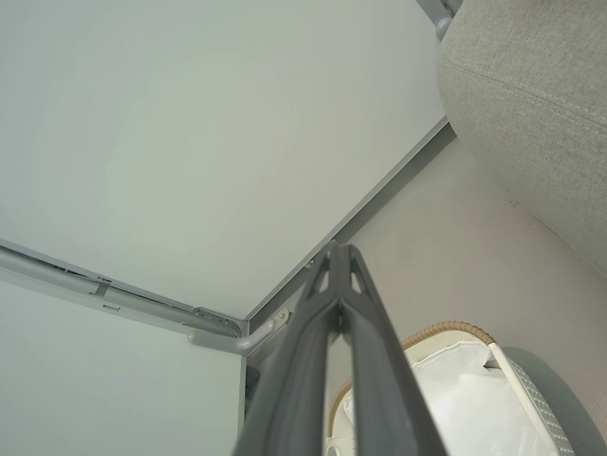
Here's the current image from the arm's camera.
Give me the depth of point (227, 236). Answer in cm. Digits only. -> 87.2
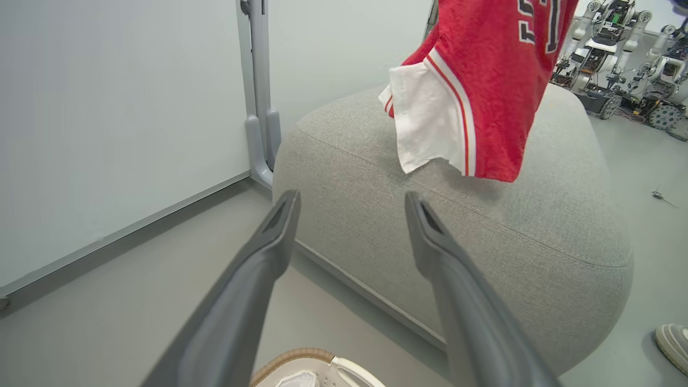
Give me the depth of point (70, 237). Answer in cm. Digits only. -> 49.2
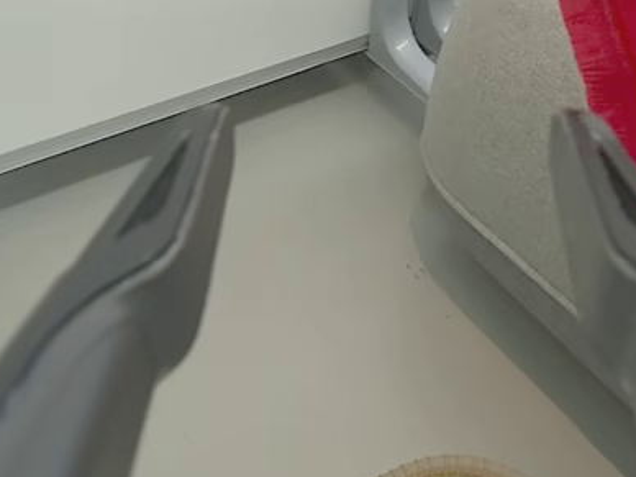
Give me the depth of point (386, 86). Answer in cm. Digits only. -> 99.2
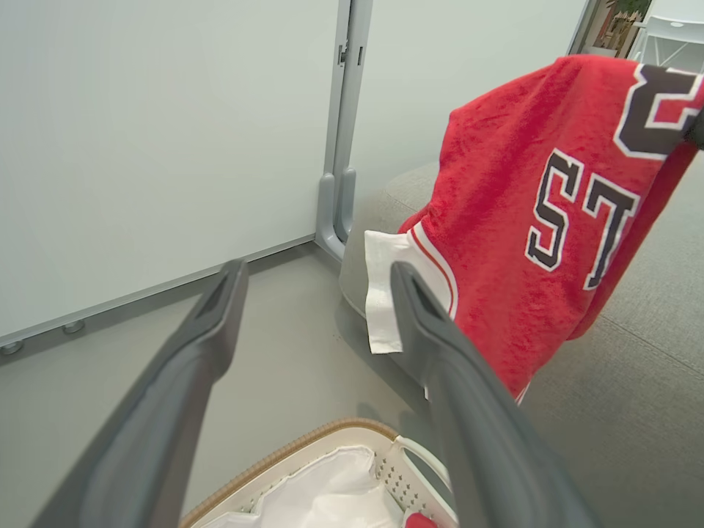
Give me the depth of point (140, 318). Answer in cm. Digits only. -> 73.6
